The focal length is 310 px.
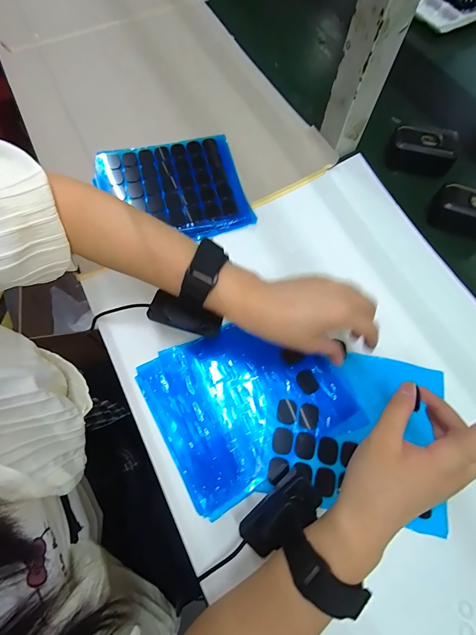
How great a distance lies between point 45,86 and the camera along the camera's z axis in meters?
0.604

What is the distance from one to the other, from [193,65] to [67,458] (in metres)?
0.747

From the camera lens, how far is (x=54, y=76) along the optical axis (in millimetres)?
596

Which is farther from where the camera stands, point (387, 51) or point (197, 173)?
point (197, 173)

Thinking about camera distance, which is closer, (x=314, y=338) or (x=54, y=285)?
(x=314, y=338)

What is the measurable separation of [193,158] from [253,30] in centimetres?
72.3

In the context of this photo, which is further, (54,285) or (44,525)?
(54,285)

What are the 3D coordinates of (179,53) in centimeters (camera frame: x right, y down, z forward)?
(-11.6, -52.8, 62.1)

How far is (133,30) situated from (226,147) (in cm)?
36.0

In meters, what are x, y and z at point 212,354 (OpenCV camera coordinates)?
(-0.027, 0.040, 0.336)

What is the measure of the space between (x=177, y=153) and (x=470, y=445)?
17.80 inches

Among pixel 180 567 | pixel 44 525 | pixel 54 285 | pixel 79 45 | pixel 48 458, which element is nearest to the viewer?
pixel 44 525

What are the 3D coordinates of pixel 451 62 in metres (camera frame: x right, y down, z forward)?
(0.392, -0.468, 0.570)

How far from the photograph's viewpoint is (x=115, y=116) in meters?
0.702

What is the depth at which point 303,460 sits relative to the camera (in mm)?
300

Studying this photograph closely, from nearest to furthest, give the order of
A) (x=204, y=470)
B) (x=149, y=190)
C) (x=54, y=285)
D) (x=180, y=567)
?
(x=204, y=470)
(x=180, y=567)
(x=149, y=190)
(x=54, y=285)

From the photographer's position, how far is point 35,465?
0.239 m

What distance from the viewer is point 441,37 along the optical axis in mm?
562

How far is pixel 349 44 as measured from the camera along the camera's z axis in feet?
1.068

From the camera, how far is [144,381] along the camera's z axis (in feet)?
1.059

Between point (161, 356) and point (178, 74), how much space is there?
64.7cm

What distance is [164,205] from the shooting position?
1.325 ft

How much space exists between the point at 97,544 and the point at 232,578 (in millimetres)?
151
